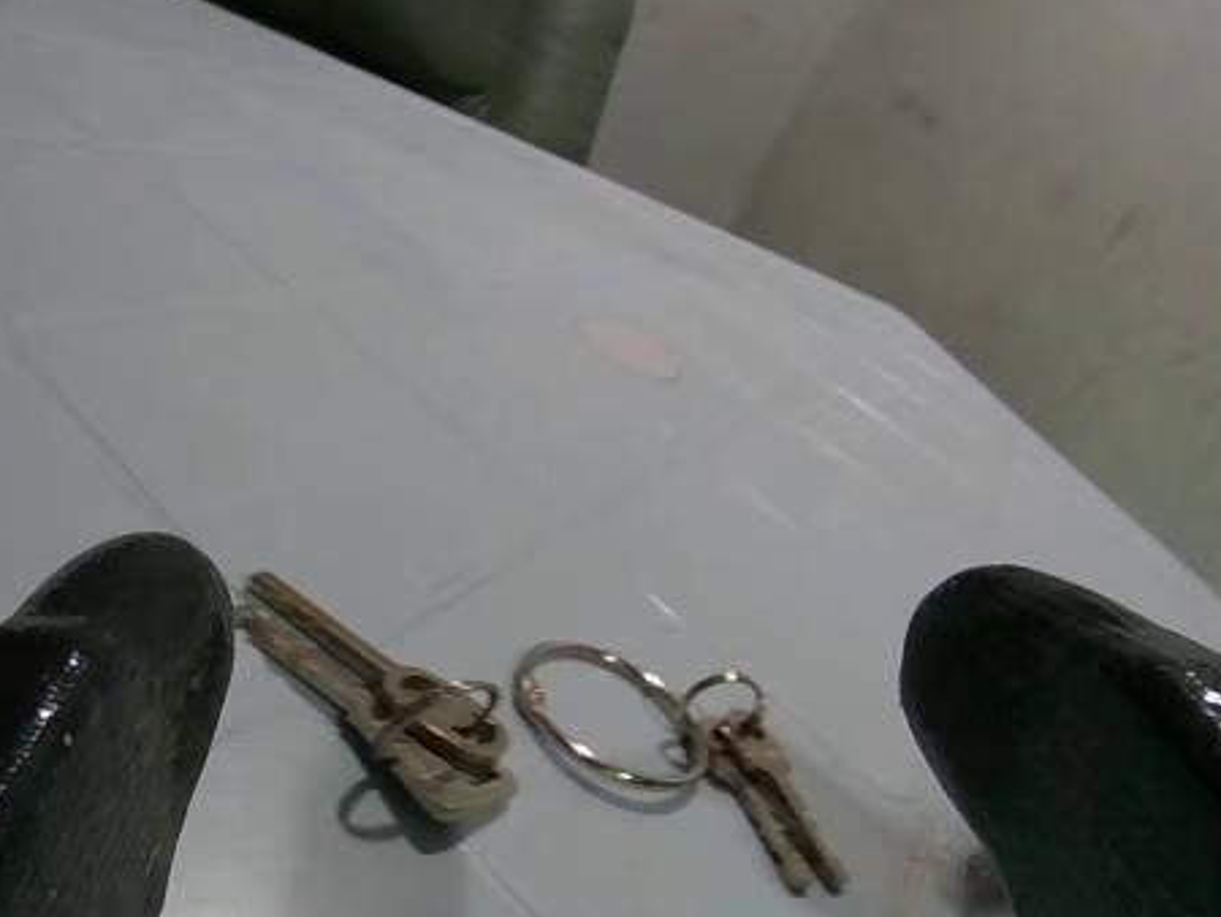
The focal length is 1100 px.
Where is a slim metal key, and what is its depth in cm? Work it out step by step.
Pixel: (421, 723)
Edges: (292, 586), (509, 800)
Size in pixels = √((509 − 292)² + (800 − 586)²) = 305 px
Physical size ≈ 5.6 cm
Distance = focal length × physical size ÷ size in pixels = 1100 × 5.6 ÷ 305 = 20.2 cm
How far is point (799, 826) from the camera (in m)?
0.216
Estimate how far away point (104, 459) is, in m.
0.221
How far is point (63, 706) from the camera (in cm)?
6.9
